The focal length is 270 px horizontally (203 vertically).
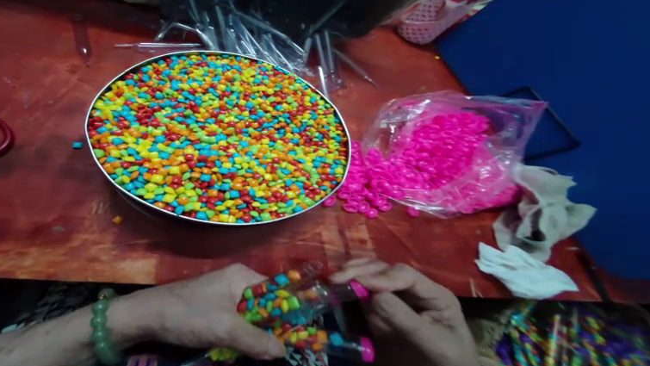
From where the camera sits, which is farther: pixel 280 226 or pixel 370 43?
pixel 370 43

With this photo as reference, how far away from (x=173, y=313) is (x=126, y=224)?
0.12m

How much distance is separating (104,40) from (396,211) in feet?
1.65

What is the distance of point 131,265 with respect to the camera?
22.7 centimetres

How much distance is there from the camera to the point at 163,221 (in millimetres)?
249

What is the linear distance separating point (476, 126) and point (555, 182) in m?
0.13

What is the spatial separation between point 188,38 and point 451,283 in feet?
1.84

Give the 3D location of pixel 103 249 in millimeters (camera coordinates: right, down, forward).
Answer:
(-197, 84, 217)

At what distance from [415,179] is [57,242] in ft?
1.40

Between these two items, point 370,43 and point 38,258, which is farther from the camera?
point 370,43

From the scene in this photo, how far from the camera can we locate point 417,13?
0.58 meters

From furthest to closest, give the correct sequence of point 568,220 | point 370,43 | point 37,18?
1. point 370,43
2. point 568,220
3. point 37,18

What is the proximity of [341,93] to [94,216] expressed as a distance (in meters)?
0.42

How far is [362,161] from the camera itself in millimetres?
395

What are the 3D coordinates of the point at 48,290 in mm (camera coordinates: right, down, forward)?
(-349, 190, 299)

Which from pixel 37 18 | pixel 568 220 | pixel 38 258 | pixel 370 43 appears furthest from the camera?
pixel 370 43

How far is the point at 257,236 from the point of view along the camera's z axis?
29.5cm

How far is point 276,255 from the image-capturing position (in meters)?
0.30

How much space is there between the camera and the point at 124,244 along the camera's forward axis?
227mm

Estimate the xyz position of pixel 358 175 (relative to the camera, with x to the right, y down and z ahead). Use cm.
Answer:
(3.9, -1.6, 38.0)

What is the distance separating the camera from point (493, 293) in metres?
0.43

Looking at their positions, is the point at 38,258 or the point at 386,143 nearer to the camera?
the point at 38,258

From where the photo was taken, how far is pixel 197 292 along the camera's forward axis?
197 mm
